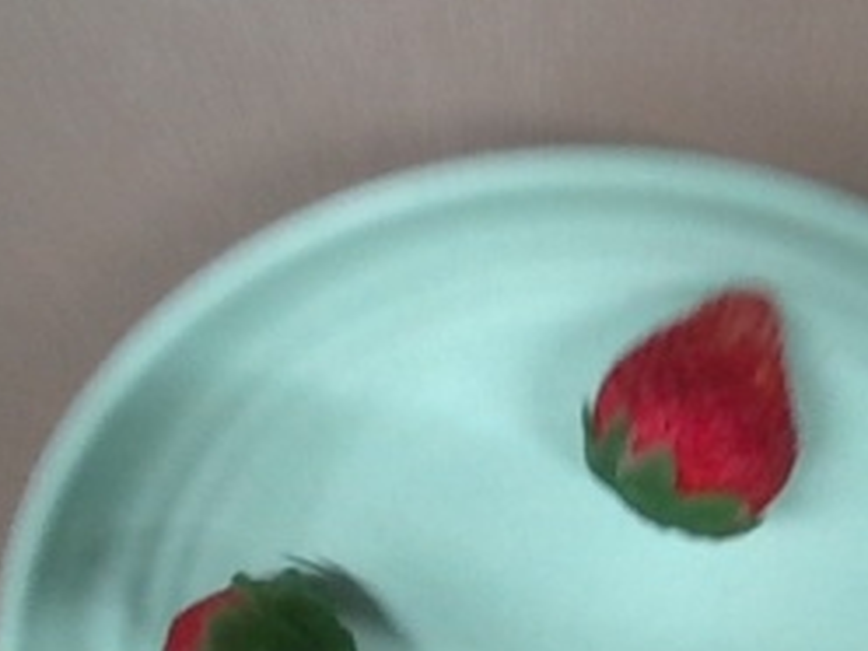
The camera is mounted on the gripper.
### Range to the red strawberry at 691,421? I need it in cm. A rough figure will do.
19 cm, roughly.

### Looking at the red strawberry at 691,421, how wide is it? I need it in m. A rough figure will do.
Something like 0.03 m.

